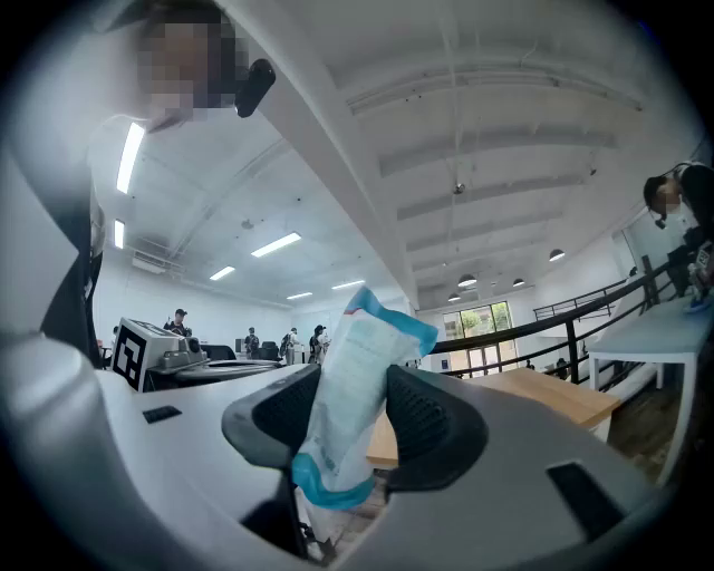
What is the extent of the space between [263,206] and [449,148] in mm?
3675

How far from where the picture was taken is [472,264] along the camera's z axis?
6212 mm

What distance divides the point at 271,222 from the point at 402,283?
3441 mm

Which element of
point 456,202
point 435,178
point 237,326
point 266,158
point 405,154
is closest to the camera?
point 266,158

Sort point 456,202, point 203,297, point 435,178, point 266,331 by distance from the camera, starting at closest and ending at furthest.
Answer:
point 435,178, point 456,202, point 203,297, point 266,331

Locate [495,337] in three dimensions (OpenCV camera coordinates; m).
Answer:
(1.036, 0.393, 1.017)

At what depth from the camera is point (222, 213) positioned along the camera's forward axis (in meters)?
2.99

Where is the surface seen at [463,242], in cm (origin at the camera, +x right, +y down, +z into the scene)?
(350.9, -139.2, 492.4)

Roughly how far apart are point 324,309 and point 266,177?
5918mm

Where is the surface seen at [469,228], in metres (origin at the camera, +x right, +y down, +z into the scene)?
(3.413, -1.729, 4.433)

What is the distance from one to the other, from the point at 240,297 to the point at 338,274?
418.5 centimetres

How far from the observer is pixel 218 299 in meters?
5.28

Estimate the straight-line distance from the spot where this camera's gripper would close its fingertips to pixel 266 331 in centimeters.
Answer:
799.8

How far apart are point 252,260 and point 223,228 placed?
1.78 metres

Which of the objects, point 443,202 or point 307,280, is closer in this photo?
point 443,202

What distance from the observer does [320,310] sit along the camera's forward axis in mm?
7610

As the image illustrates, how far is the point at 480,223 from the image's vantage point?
419.0cm

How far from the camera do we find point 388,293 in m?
7.11

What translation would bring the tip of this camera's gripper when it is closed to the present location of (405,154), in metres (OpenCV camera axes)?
(0.817, -2.228, 2.233)

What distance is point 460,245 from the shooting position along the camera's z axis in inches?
201.04

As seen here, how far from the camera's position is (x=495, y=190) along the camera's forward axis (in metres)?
2.98

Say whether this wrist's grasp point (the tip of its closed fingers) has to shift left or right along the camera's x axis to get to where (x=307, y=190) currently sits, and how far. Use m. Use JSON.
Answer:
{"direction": "left", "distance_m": 0.947}

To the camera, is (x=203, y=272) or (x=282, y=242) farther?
(x=203, y=272)

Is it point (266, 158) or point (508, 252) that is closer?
point (266, 158)

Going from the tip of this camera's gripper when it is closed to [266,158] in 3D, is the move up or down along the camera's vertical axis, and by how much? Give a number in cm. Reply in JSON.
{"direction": "up", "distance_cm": 191.2}

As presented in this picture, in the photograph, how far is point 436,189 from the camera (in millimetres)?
3127

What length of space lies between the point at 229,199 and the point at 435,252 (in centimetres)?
594.1
